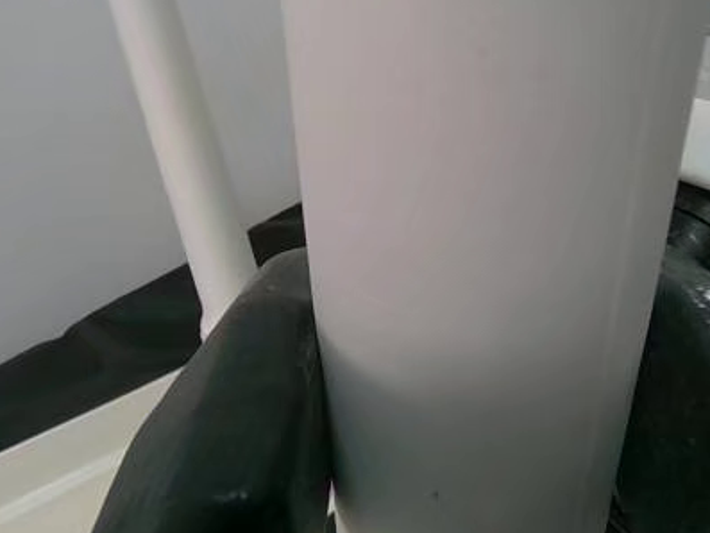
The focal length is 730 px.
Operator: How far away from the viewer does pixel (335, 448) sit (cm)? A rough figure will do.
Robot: Around 8 centimetres.
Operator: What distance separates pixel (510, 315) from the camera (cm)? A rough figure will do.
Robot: About 6 centimetres from the camera.
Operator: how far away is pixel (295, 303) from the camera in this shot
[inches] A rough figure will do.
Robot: 3 inches or so.
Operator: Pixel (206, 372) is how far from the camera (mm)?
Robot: Depth: 65 millimetres.
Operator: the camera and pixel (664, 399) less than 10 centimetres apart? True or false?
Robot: True.
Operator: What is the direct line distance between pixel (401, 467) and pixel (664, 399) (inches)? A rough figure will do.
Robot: The distance is about 1 inch.
